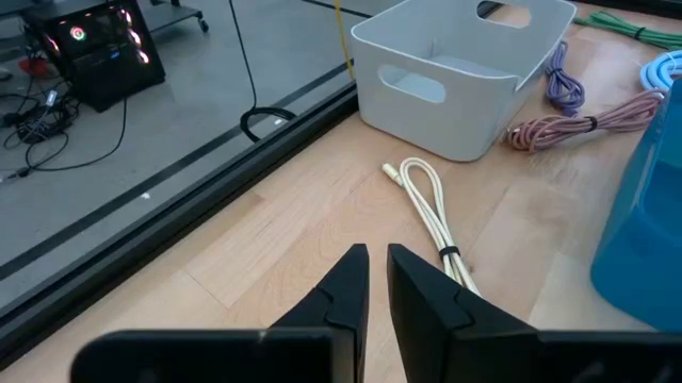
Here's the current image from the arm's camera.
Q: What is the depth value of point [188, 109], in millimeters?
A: about 1929 millimeters
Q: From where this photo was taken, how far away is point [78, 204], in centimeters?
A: about 143.3 centimeters
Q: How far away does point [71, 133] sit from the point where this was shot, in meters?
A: about 1.780 meters
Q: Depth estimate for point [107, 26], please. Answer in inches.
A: about 72.2 inches
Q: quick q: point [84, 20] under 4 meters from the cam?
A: yes
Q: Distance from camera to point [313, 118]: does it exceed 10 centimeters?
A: yes
